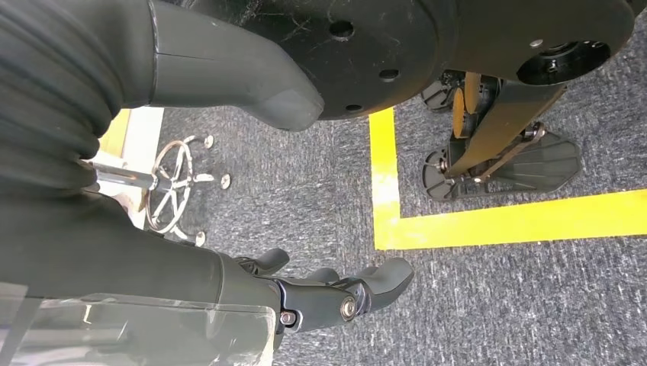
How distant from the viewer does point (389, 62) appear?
0.447 ft

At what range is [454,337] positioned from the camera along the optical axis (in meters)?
0.582

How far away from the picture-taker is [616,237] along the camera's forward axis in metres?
0.468

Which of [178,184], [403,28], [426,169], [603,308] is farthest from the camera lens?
[178,184]

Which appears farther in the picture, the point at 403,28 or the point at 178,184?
the point at 178,184

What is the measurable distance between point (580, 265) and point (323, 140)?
1.886 feet

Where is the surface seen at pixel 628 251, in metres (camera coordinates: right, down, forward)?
(0.415, 0.094, 0.458)

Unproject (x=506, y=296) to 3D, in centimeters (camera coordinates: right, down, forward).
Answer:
(29.5, 18.3, 54.4)

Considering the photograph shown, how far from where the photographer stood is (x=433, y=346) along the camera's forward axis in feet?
1.972

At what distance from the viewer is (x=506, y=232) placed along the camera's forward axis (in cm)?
56.1

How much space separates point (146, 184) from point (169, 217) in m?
0.143

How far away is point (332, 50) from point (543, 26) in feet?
0.442

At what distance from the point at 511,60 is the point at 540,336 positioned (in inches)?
18.35

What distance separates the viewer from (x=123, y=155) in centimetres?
126.2

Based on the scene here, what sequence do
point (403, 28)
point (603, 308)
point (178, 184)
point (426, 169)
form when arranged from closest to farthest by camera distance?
point (403, 28)
point (603, 308)
point (426, 169)
point (178, 184)

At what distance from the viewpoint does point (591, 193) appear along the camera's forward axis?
0.497 metres

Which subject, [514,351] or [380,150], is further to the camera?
[380,150]

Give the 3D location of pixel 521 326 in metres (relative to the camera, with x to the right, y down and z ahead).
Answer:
(0.307, 0.223, 0.521)

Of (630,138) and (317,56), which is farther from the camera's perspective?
(630,138)

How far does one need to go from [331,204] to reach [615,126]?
531 mm

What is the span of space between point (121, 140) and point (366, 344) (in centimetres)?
114.4

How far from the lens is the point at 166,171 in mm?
1228

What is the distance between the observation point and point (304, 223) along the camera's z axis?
84.6 cm
